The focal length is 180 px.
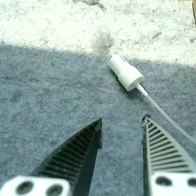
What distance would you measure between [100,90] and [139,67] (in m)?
0.052

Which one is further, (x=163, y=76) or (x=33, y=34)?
(x=33, y=34)

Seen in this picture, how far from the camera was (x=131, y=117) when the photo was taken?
0.189 m

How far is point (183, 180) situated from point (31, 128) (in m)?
0.160

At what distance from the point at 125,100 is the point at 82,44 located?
8.7cm

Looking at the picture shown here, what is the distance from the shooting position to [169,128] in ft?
0.595

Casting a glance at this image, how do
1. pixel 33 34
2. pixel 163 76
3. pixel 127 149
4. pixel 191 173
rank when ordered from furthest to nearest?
pixel 33 34 → pixel 163 76 → pixel 127 149 → pixel 191 173

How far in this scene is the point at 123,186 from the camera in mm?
169

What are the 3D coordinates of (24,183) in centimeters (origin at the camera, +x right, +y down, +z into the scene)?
(-3.0, 3.5, 7.8)

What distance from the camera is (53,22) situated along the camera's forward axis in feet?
0.778

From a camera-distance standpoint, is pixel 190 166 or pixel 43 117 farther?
pixel 43 117

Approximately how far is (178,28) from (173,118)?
0.111 metres

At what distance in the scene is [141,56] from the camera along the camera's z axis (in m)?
0.210

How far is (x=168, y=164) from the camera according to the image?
0.087 meters

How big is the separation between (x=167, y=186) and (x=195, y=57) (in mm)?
173

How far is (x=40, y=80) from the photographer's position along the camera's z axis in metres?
0.212

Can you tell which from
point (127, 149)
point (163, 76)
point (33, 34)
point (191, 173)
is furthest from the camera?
point (33, 34)

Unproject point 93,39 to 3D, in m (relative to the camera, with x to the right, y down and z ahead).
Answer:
(-0.005, -0.071, 0.223)

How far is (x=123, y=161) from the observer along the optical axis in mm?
176

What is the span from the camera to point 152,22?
22.4 centimetres

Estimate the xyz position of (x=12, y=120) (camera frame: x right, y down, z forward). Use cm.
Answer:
(-8.9, 2.4, 20.0)

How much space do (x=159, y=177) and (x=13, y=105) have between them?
0.175 meters
